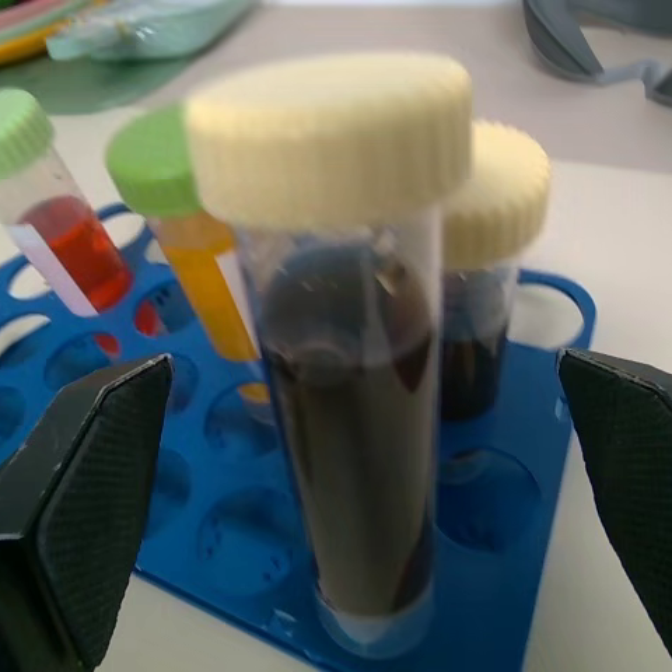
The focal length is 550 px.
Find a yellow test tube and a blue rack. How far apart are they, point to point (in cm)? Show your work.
Yellow test tube: pixel (149, 161), depth ~ 12.8 cm
Blue rack: pixel (223, 546), depth ~ 16.2 cm
Offset across the image ~ 10.4 cm
Depth offset = 16.2 - 12.8 = 3.4 cm
Straight-line distance = sqrt(offset across the image**2 + depth offset**2) = sqrt(10.4**2 + 3.4**2) = 10.9 cm
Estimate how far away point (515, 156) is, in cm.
10.8
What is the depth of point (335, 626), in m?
0.12
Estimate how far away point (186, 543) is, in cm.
14.2
